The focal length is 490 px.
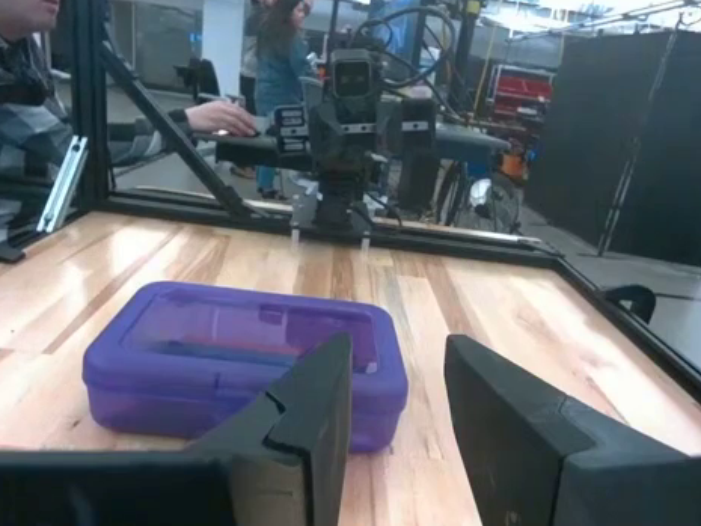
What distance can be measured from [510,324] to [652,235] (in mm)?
3979

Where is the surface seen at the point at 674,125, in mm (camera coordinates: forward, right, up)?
(3562, 2396, 1015)

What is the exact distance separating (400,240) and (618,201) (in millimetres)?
3682

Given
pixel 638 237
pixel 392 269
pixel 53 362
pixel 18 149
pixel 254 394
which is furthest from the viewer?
pixel 638 237

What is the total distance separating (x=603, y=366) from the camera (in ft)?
1.610

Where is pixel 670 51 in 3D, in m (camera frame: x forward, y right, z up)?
(3.433, 2.278, 1.505)

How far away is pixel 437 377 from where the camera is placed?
432 mm

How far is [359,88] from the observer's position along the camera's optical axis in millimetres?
561

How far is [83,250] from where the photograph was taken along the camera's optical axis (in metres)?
0.607

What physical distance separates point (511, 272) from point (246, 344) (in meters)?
0.446

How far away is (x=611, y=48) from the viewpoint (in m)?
3.884

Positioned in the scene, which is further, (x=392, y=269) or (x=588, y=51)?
(x=588, y=51)

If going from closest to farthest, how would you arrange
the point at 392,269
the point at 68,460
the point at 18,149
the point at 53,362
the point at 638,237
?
1. the point at 68,460
2. the point at 53,362
3. the point at 392,269
4. the point at 18,149
5. the point at 638,237

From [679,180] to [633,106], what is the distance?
2.161 feet

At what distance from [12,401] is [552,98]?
490.8cm

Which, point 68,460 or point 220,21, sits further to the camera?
point 220,21

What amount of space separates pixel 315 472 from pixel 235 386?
265 mm

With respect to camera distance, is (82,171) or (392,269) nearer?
(392,269)

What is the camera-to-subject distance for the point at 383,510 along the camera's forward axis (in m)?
0.291

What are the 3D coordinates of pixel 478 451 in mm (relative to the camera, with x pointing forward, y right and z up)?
(85, 22, -33)

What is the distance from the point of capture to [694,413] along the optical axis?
0.432m

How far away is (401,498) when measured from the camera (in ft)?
0.987

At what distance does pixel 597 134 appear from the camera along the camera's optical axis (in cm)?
402.5
